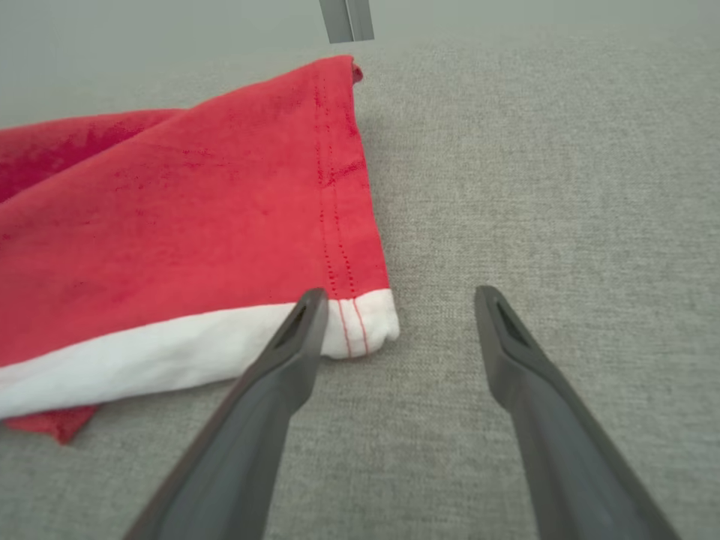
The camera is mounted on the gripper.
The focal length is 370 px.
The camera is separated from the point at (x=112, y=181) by 142mm.
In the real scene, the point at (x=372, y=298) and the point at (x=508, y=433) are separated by 52mm, point to point.
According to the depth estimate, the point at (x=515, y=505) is 88mm from the camera.
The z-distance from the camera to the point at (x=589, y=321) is 109mm.
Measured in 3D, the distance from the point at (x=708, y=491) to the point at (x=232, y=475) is 107mm.
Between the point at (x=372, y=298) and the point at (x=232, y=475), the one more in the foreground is the point at (x=232, y=475).
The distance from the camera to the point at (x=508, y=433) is 97mm.
